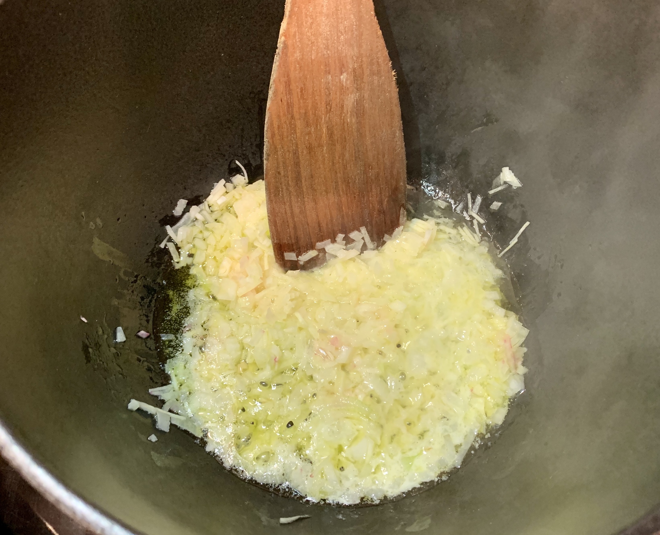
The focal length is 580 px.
> will need to grip the chopped onion at (333,341), how wide is it
I need it in millimeters.
Maybe 155 millimetres.
